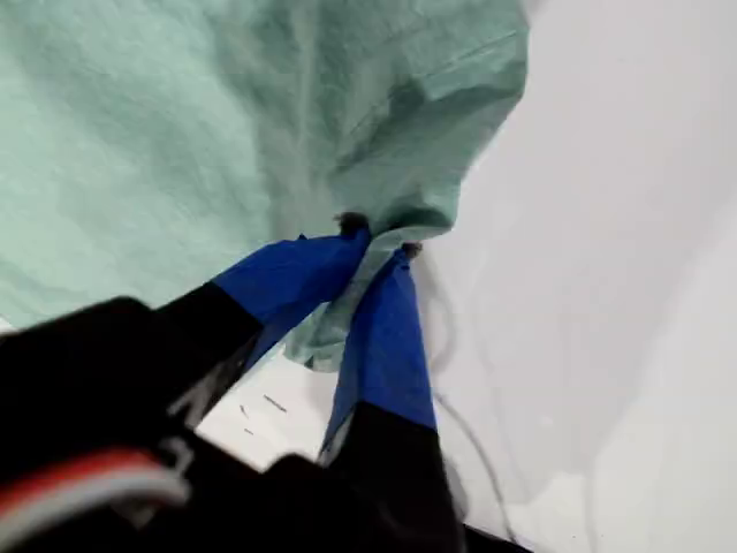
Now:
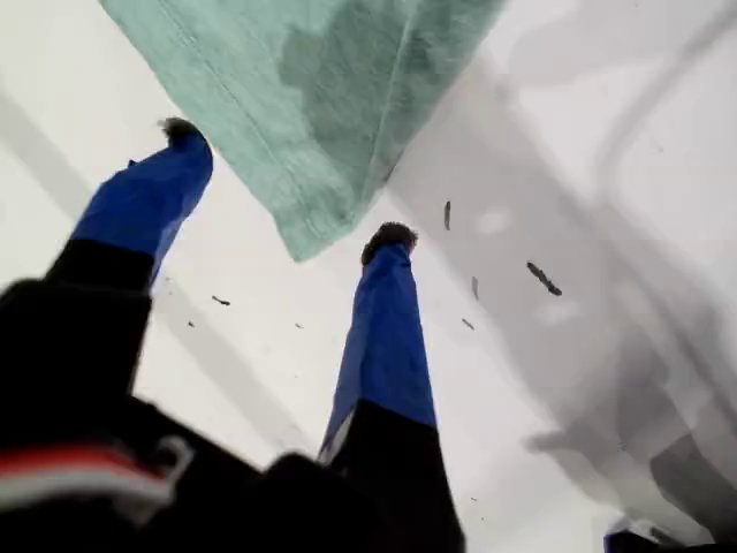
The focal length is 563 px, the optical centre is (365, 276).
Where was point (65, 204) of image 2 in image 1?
out of view
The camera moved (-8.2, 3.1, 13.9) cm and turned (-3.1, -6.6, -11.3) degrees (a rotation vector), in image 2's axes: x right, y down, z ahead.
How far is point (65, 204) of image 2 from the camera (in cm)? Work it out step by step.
Match in image 1: out of view, so can't triangulate
Estimated depth ≈ 30.8 cm
